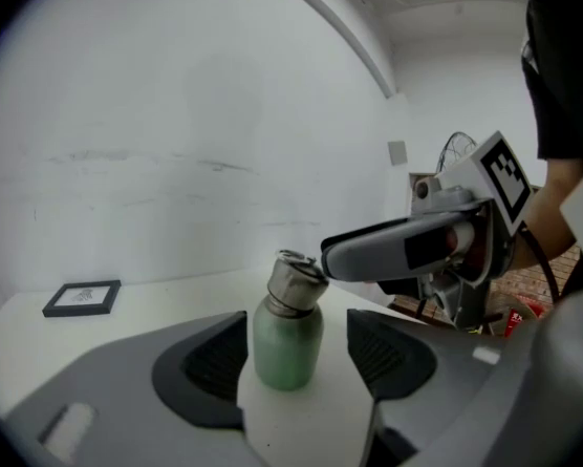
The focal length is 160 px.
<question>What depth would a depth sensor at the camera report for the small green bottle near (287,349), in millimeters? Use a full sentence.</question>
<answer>The small green bottle near (287,349) is at a depth of 116 millimeters.</answer>
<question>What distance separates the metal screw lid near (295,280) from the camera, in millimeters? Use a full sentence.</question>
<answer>The z-distance from the camera to the metal screw lid near (295,280) is 117 millimeters.</answer>
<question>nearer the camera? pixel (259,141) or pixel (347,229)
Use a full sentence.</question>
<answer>Pixel (259,141) and pixel (347,229) differ in depth, and the closer of them is pixel (259,141).</answer>
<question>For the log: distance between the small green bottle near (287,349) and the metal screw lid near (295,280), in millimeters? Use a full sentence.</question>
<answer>From the small green bottle near (287,349) to the metal screw lid near (295,280) it is 63 millimeters.</answer>
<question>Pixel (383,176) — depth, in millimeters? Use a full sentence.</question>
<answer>The depth of pixel (383,176) is 1093 millimeters.</answer>
